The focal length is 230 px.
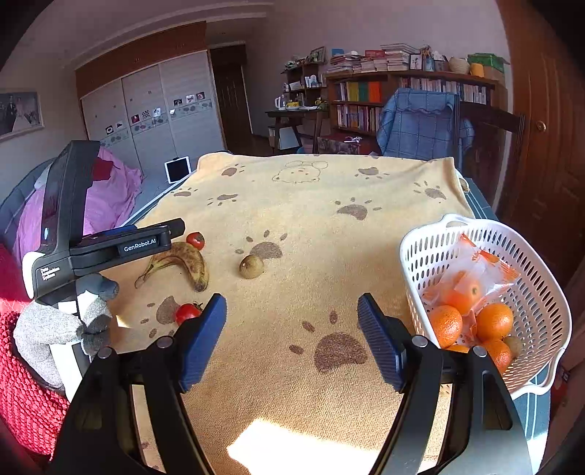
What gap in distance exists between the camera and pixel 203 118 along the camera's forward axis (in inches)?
124.49

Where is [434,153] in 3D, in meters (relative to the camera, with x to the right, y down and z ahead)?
(0.806, -0.482, 1.000)

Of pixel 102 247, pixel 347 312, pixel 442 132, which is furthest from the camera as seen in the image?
pixel 442 132

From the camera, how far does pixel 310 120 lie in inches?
109.84

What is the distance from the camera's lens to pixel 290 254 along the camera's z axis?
0.280 metres

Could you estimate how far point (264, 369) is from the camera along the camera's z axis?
0.169 metres

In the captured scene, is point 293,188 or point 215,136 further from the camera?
point 215,136

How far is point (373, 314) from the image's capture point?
0.093 m

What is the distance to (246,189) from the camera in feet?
1.456

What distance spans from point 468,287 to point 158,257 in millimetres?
367

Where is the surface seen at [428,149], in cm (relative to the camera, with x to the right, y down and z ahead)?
(78.8, -51.0, 103.0)

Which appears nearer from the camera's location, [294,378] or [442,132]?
[294,378]

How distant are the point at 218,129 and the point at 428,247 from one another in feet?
12.887

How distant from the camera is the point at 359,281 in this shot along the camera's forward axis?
0.231 metres

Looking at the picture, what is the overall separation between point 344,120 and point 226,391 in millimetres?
2236

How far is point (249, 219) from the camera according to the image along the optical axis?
1.138ft

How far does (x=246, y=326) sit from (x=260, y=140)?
4.711 meters

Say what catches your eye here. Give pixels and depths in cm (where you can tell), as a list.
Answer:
- white basket (409,255)
- banana (182,259): 26.6 cm
- kiwi (252,266): 24.6 cm
